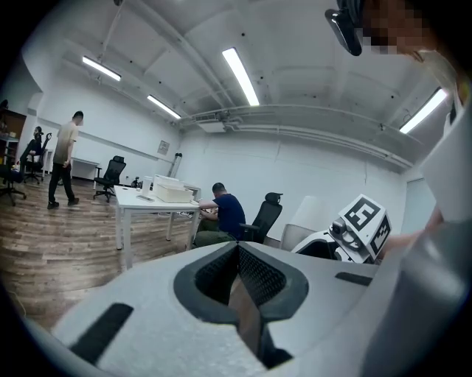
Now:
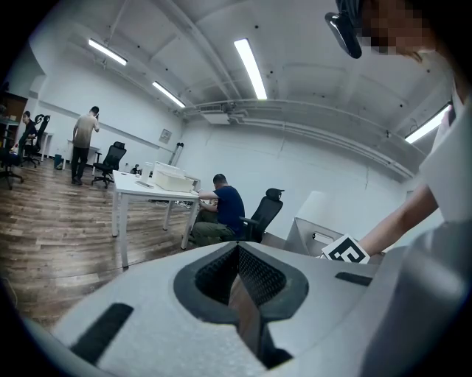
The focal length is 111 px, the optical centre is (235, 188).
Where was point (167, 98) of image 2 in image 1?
[163, 110]
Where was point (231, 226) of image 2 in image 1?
[232, 233]
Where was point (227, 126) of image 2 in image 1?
[223, 134]
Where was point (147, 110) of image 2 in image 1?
[143, 122]
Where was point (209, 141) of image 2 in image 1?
[207, 150]
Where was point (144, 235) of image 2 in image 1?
[148, 246]
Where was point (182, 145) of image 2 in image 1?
[180, 155]
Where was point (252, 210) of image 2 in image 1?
[252, 217]
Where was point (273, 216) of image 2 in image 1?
[273, 220]
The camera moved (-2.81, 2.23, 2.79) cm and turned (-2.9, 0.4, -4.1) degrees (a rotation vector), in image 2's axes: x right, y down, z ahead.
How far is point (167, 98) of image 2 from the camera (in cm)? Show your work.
In image 1: (163, 110)
Lens distortion: too large to triangulate
Depth ≈ 304.2 cm
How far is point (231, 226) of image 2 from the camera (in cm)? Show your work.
In image 1: (232, 233)
Lens distortion: small
Without the rotation = (232, 233) rotated by (2.9, -0.4, 4.1) degrees = (228, 226)
Parallax in x = 228 − 231 = -3 px, too small to triangulate
Depth ≈ 120.7 cm
